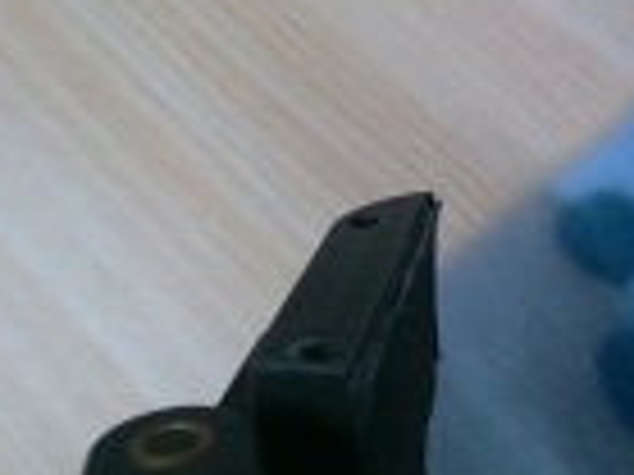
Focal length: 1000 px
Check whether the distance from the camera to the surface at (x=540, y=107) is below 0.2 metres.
Yes
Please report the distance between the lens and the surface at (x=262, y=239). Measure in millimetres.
152
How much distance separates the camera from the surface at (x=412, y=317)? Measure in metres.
0.090
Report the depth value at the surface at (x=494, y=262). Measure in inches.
5.0
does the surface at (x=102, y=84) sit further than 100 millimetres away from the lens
Yes
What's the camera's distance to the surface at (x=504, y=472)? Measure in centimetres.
12.1
